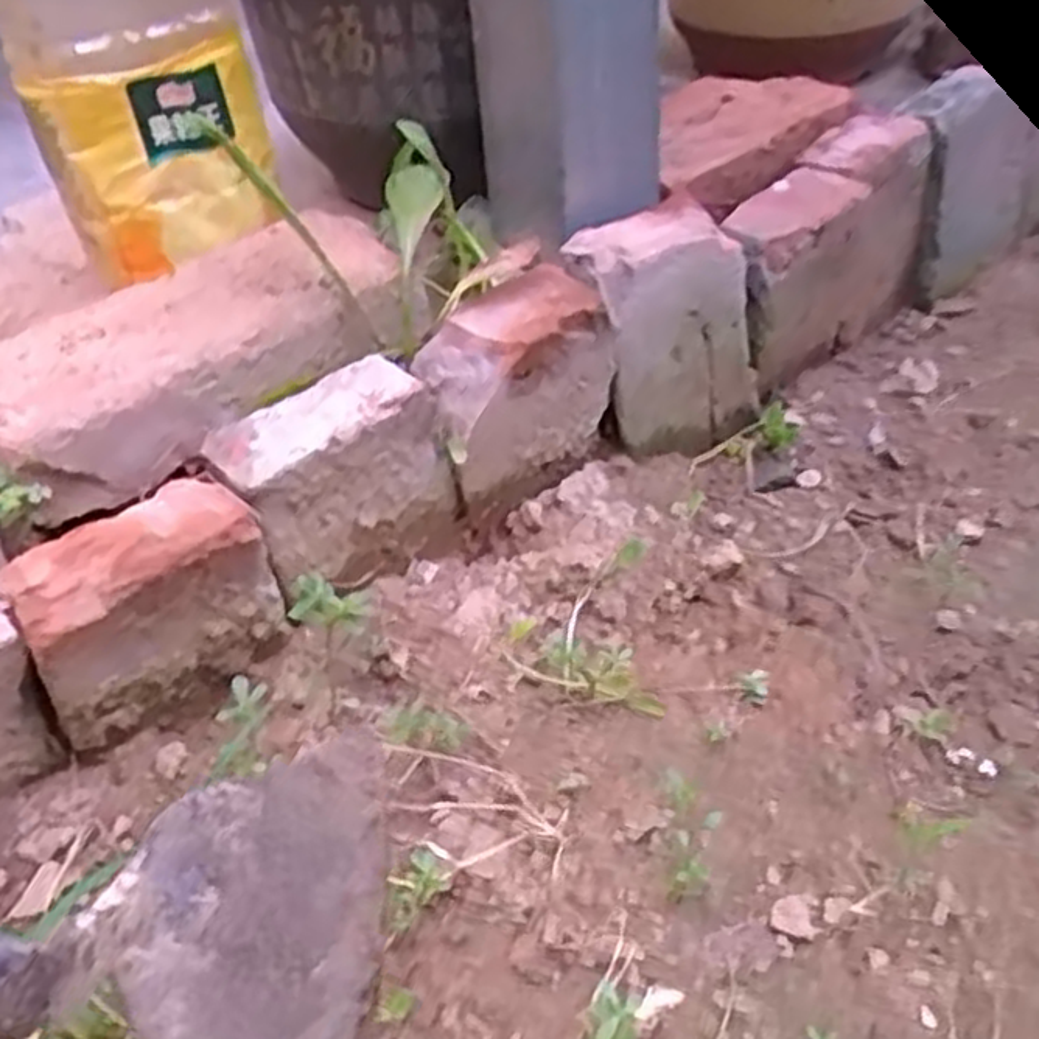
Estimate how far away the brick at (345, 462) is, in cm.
57.1
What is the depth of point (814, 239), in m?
0.732
